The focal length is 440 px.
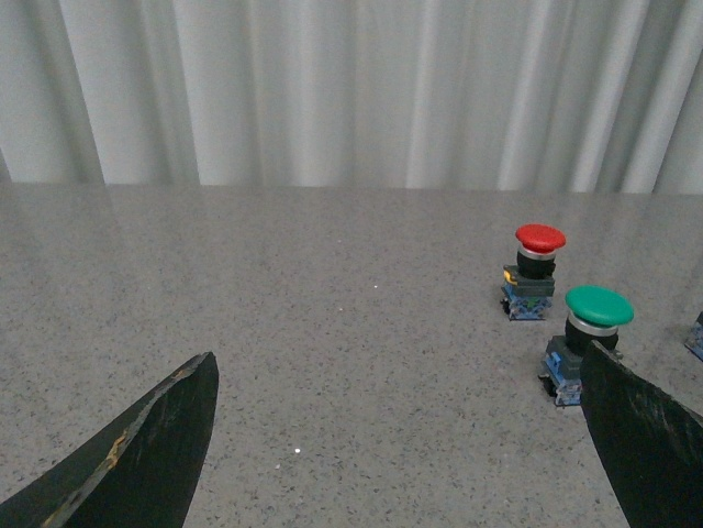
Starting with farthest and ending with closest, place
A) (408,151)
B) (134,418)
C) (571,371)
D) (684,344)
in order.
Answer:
(408,151), (684,344), (571,371), (134,418)

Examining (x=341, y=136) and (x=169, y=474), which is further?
(x=341, y=136)

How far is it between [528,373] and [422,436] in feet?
0.337

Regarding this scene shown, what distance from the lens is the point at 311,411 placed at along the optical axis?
11.22 inches

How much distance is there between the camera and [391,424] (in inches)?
10.89

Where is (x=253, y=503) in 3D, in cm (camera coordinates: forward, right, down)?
(23.0, -5.2, 12.3)

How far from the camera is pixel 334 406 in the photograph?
0.289 metres

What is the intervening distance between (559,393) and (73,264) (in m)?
0.468

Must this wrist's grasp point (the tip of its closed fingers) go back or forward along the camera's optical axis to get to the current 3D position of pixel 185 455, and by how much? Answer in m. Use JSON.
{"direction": "back", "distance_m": 0.018}

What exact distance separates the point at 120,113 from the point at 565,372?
66.2 cm

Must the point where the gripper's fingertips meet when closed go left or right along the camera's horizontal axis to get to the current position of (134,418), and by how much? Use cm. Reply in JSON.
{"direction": "left", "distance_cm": 4.6}

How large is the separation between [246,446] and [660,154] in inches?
27.54

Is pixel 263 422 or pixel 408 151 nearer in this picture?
pixel 263 422

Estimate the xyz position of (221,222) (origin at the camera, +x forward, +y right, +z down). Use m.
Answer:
(0.554, -0.164, -0.060)

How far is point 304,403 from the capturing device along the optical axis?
0.292 metres

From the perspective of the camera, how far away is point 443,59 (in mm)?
592

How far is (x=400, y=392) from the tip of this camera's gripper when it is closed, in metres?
0.211

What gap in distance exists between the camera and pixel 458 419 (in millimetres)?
281

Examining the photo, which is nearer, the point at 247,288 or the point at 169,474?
the point at 169,474

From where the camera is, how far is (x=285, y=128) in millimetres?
651

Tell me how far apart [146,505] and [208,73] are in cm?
63.8

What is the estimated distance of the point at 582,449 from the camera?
0.261m

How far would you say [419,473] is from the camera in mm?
246

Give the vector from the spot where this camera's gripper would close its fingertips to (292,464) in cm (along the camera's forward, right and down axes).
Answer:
(14.9, -4.2, 9.0)

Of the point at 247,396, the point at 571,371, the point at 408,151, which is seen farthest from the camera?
the point at 408,151

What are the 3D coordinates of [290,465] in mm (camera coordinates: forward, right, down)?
(250, -35, 112)

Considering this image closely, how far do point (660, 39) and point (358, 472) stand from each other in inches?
26.85
